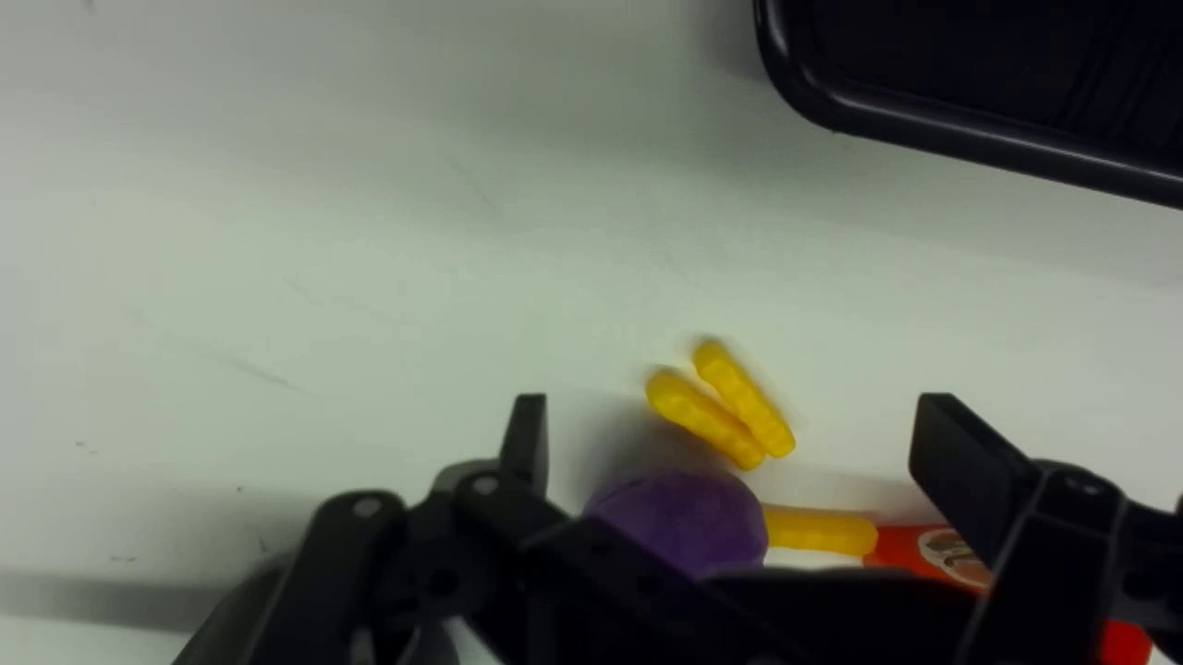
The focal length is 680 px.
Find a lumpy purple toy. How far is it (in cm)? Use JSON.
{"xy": [688, 513], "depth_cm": 23.0}
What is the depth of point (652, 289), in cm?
24.6
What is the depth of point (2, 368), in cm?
24.9
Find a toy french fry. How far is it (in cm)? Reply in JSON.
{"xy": [721, 370], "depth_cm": 25.2}
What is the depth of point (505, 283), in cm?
24.3
